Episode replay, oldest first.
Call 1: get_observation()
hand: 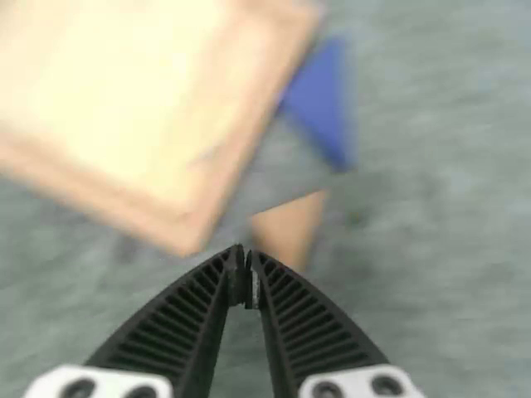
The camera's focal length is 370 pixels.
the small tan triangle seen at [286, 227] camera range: 157 mm
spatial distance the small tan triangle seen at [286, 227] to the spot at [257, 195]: 19 mm
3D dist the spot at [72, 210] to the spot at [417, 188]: 155 mm
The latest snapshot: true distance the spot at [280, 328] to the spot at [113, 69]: 118 mm
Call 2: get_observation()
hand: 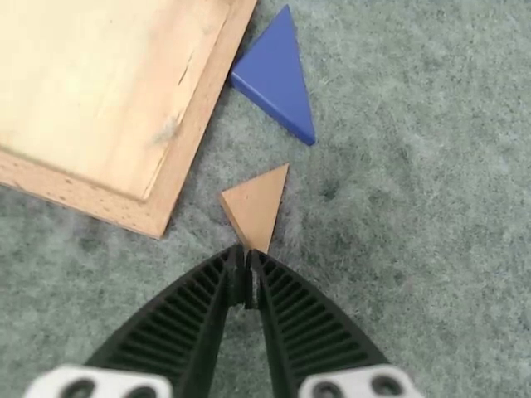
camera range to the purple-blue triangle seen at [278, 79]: 169 mm
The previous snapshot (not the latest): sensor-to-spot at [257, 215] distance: 154 mm
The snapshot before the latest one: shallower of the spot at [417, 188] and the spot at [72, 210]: the spot at [72, 210]
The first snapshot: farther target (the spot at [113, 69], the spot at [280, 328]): the spot at [113, 69]
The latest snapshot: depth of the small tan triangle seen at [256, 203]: 155 mm
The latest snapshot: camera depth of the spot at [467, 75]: 220 mm
